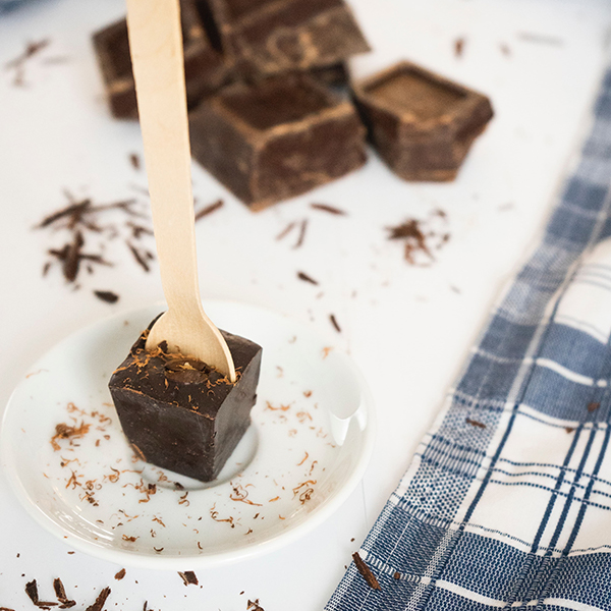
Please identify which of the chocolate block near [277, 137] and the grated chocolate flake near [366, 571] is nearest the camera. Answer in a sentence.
That would be the grated chocolate flake.

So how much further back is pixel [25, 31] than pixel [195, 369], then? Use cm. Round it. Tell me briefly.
18 centimeters, approximately.

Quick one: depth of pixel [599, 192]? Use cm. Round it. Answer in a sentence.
It's 39 centimeters away.

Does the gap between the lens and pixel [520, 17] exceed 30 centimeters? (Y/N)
Y

